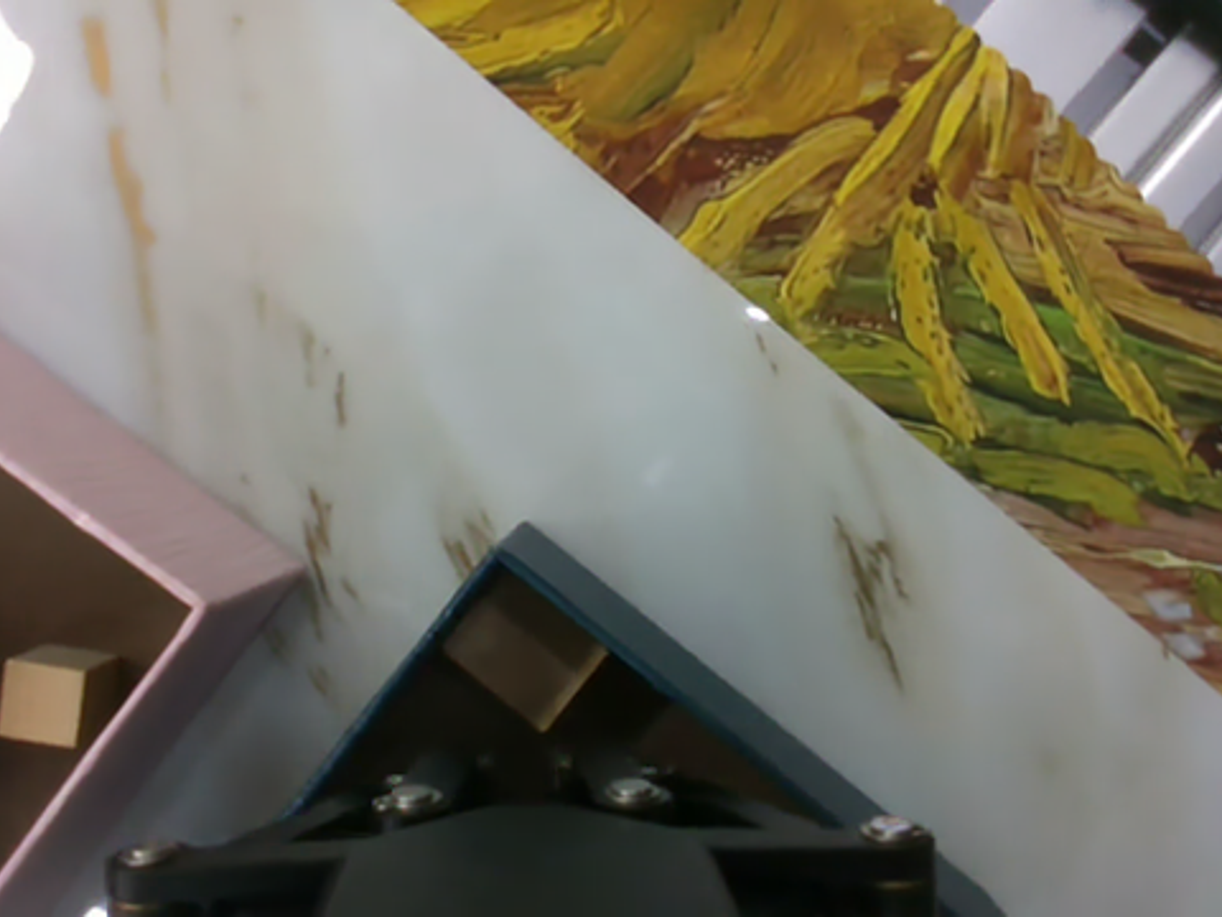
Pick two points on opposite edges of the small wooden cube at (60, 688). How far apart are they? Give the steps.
Real span ~ 2.3 cm
Edges: (53, 743), (66, 647)
Apparent span = sqrt((66 - 53)**2 + (743 - 647)**2) = 97 px
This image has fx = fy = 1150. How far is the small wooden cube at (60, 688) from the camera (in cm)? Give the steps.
Depth = focal length * real span / apparent span = 1150 * 2.3 / 97 = 27.3 cm
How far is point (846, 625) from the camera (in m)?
0.284
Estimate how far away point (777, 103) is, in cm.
28.3
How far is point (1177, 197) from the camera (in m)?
0.280
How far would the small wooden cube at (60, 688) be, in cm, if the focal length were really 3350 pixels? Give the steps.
Depth = focal length * real span / apparent span = 3350 * 2.3 / 97 = 79.4 cm
